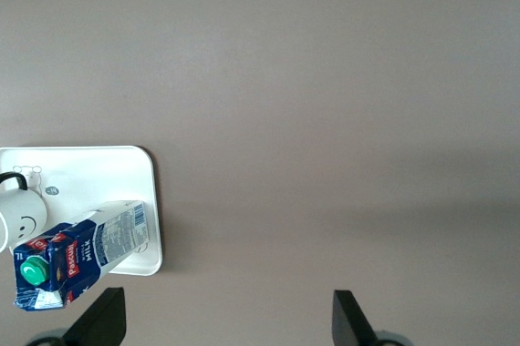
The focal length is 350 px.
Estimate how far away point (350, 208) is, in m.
0.500
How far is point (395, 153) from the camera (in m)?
0.470
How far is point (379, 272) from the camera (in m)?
0.510
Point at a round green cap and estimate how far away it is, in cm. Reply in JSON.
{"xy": [36, 267], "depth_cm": 39.1}
